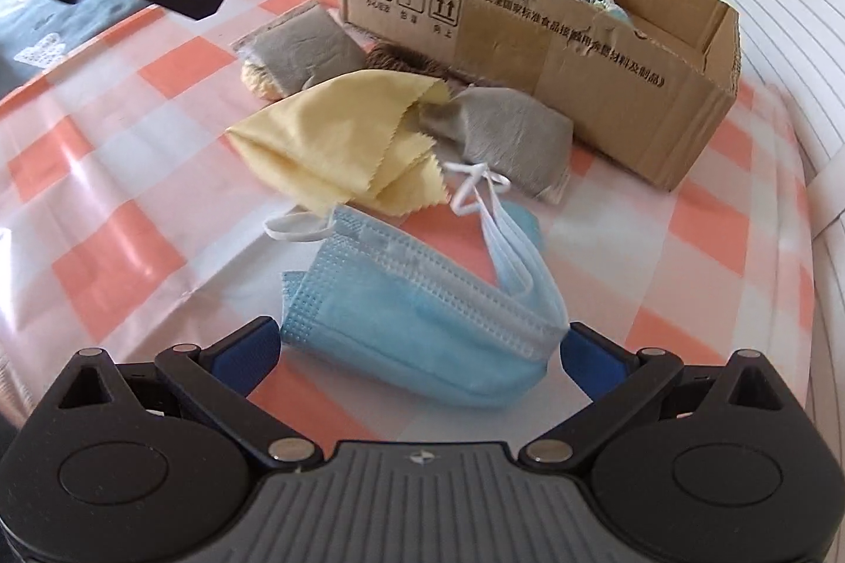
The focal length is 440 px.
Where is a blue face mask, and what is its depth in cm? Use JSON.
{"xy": [382, 305], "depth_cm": 12.9}
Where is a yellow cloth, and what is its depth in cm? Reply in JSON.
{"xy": [340, 141], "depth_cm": 18.2}
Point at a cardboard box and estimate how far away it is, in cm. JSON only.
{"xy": [646, 94], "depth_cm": 19.0}
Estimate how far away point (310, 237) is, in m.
0.179
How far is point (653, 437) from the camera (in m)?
0.058
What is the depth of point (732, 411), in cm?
6.0
